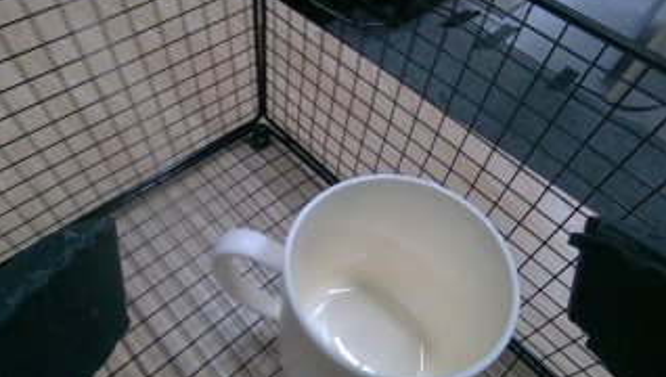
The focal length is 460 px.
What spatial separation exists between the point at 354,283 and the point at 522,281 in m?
0.10

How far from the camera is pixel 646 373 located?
0.07m

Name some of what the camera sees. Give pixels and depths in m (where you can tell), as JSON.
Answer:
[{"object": "mug", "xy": [394, 298], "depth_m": 0.237}, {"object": "basket", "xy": [256, 78]}]

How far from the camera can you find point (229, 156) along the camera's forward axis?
0.30m

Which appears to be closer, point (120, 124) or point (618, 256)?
point (618, 256)

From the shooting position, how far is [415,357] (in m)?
0.23

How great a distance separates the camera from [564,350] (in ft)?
0.80

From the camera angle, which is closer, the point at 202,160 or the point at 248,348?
the point at 248,348

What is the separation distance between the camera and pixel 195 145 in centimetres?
30.6

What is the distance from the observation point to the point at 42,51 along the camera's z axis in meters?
0.35

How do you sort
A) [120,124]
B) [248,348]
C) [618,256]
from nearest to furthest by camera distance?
1. [618,256]
2. [248,348]
3. [120,124]

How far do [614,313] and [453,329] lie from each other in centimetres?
13.6

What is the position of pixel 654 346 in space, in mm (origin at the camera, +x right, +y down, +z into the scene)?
(47, 23, 69)

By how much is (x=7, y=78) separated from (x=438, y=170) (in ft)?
1.07

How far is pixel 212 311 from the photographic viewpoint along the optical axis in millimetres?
238

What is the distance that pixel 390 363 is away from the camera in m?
0.22

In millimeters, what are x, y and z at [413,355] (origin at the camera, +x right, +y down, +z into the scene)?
(40, 83, 226)

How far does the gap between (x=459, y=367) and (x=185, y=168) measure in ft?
0.66
